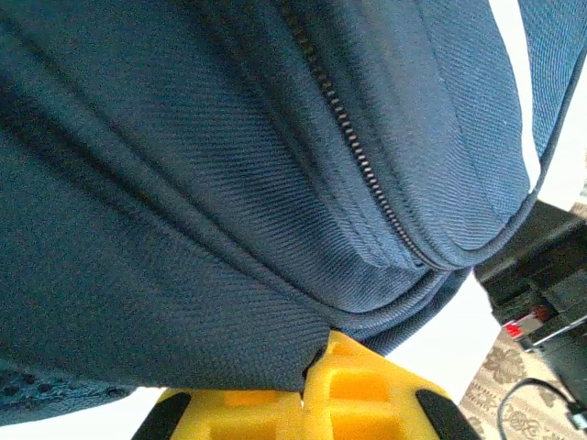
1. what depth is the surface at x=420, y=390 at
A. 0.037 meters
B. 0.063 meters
B. 0.063 meters
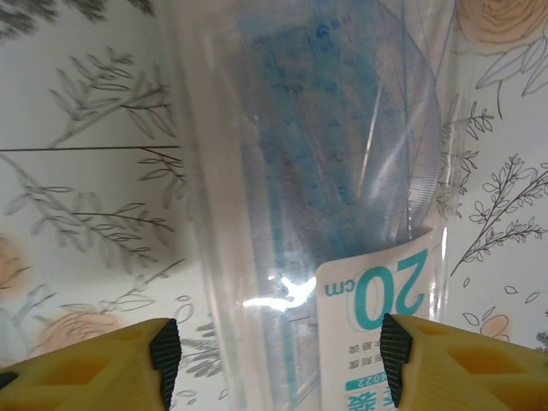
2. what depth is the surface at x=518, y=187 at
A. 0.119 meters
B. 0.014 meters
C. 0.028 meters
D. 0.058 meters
A. 0.119 meters
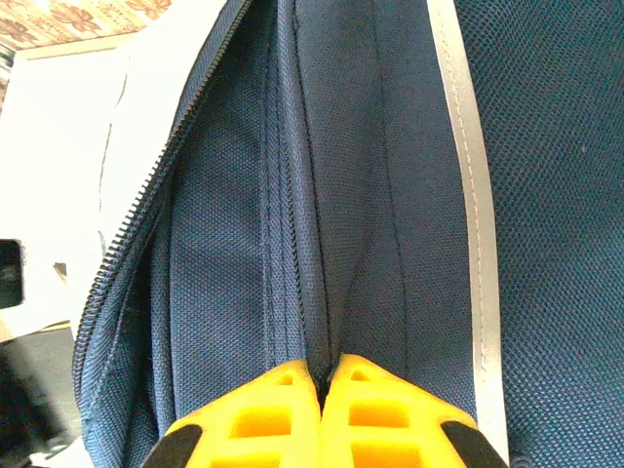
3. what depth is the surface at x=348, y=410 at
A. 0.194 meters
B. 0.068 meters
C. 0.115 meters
B. 0.068 meters
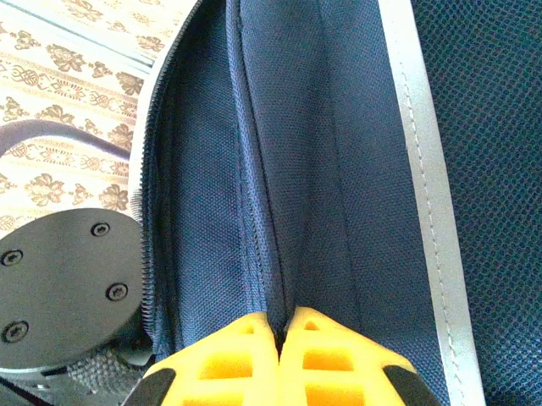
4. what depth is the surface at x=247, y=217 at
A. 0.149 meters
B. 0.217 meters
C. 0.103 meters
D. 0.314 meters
C. 0.103 meters
